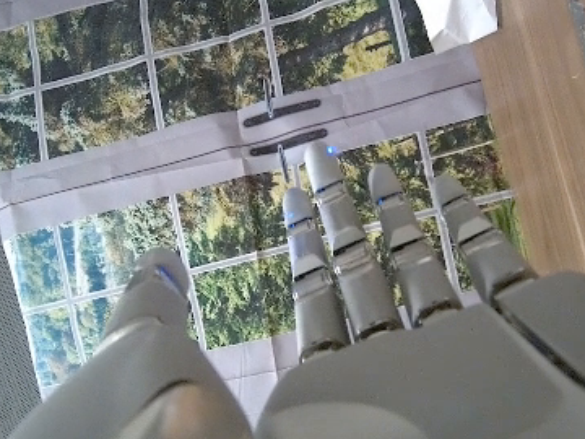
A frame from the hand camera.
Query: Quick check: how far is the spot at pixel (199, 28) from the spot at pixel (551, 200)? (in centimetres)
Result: 57.5 cm
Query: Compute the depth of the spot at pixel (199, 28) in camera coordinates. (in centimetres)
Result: 63.1 cm
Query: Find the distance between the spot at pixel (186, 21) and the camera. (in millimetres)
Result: 637 mm
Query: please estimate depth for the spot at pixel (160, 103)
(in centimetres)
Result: 61.9 cm
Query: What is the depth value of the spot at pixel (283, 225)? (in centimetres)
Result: 55.8 cm
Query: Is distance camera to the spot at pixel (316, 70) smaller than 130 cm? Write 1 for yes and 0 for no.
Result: 1
